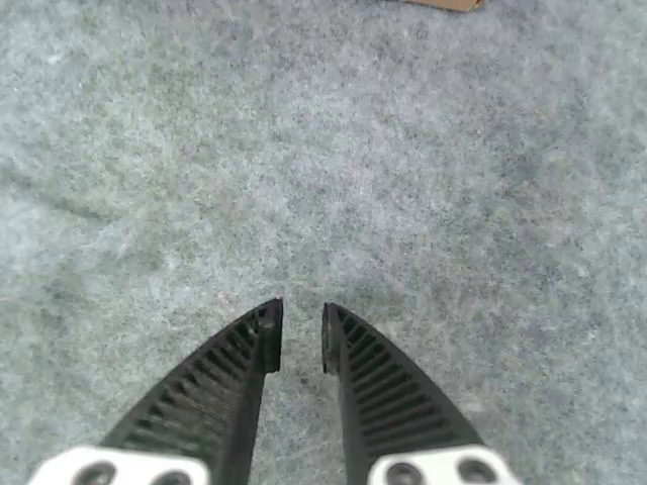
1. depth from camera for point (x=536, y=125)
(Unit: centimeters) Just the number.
16.1
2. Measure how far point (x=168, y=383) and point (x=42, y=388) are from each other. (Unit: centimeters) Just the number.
6.9
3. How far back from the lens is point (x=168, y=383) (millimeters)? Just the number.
90
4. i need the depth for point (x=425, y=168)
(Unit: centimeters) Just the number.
15.5
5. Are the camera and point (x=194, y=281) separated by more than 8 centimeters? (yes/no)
yes
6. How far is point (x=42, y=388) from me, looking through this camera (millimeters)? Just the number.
132
